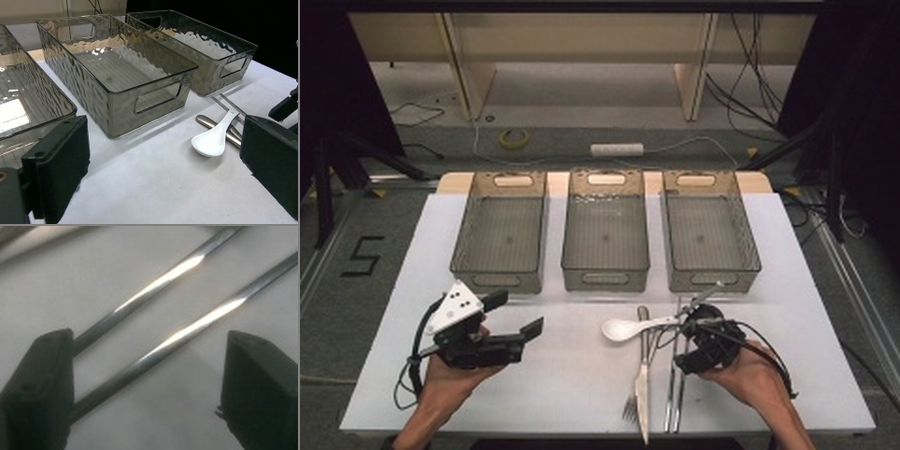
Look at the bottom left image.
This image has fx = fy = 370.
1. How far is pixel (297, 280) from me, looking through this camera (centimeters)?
13 centimeters
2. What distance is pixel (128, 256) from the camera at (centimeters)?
13 centimeters
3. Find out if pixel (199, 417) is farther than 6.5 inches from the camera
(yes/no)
no
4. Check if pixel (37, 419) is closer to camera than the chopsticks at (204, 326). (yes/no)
yes
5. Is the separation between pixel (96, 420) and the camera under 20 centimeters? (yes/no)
yes
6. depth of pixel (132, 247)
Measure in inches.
5 inches
